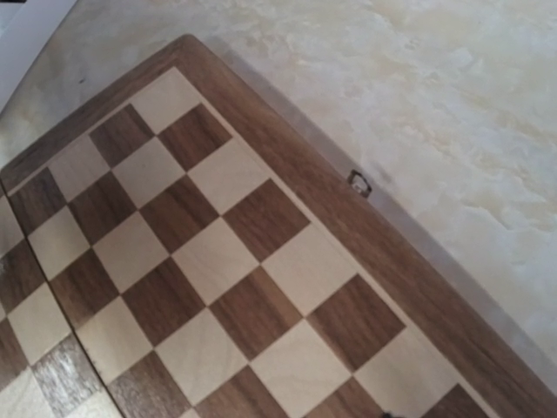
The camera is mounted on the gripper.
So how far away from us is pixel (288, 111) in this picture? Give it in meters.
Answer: 0.253 m
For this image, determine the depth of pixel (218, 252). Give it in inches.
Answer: 7.8 in
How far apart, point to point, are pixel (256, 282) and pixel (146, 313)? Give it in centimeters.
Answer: 5.2 cm
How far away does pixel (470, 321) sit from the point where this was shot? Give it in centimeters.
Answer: 17.2 cm
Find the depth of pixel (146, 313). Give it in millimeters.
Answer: 192 mm
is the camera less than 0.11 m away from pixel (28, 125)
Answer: nope
